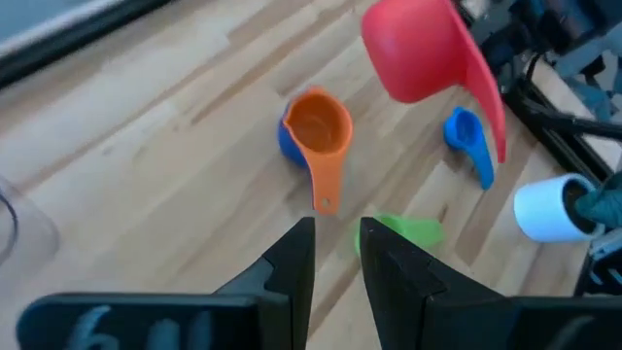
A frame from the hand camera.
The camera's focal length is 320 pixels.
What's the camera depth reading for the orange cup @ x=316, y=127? 40.5cm
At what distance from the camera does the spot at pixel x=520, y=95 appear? 56.1cm
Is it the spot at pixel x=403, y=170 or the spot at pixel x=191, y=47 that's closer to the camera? the spot at pixel x=191, y=47
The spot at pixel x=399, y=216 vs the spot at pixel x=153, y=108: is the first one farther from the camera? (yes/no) yes
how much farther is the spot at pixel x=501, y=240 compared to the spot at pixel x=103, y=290 19.2cm
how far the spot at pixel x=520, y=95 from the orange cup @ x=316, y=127 40.9cm
